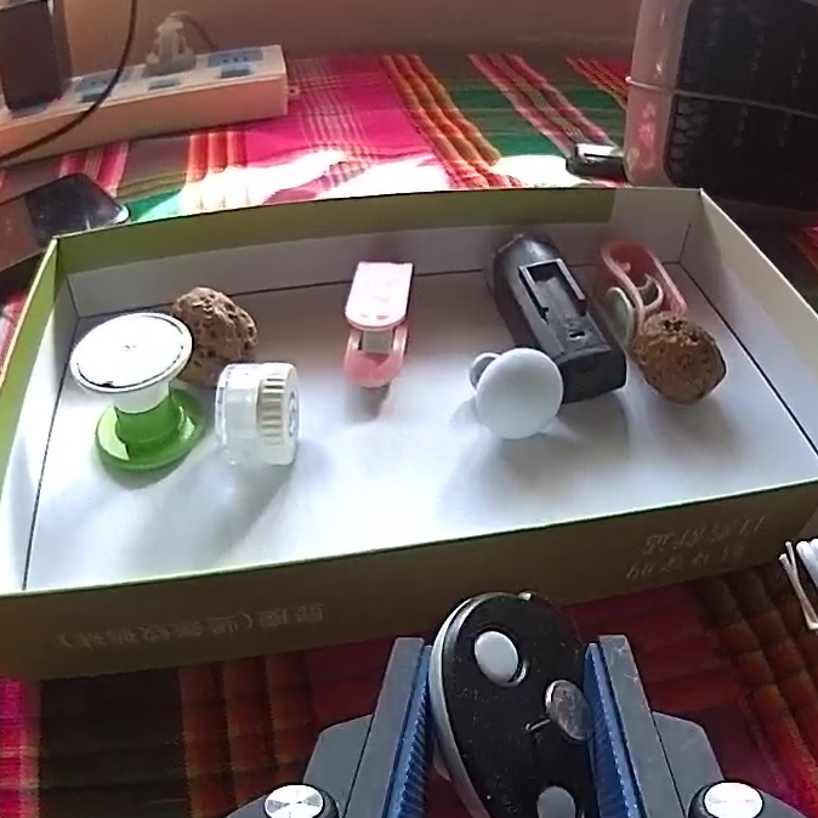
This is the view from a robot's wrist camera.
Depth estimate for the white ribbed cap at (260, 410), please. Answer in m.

0.180 m

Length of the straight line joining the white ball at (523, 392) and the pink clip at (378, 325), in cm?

4.5 cm

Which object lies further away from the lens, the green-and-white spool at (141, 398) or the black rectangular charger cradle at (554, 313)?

the black rectangular charger cradle

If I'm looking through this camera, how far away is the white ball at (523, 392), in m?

0.205 m

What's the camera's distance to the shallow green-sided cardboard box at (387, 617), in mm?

160 mm

